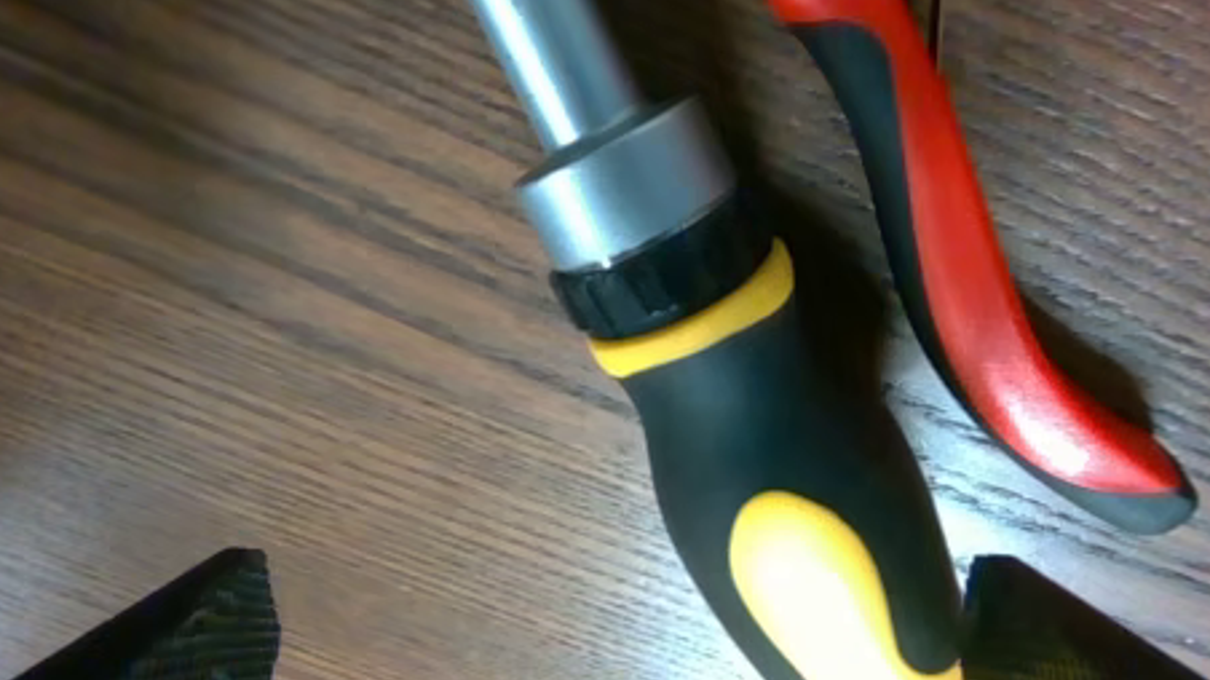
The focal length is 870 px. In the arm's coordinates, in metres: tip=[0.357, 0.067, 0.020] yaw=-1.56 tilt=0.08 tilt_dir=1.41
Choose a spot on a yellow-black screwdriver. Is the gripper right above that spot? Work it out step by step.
Yellow-black screwdriver: at (817, 560)
Spot straight below the gripper: (632, 439)
Error right in the picture ≈ 0.021 m
Error up in the picture ≈ 0.008 m (measured in the arm's xy plane; from this camera angle, the point appears below the landing spot)
Picture right, in the arm's axes = (cos(yaw), sin(yaw)) = (cos(-1.56), sin(-1.56)) = (0.011, -1.000)
Picture up, in the arm's axes = (-sin(yaw), cos(yaw)) = (1.000, 0.011)
Move = error right · picture right + error up · picture up = 0.021 · (0.011, -1.000) + 0.008 · (1.000, 0.011) = (0.008, -0.021) m
Goal = tip + move = (0.357, 0.067) + (0.008, -0.021) = (0.365, 0.046) m
Length of the move = √(0.008² + (-0.021)²) = 0.022 m
Lined up (within 0.02 m)? 0.022 ≥ 0.02, so no
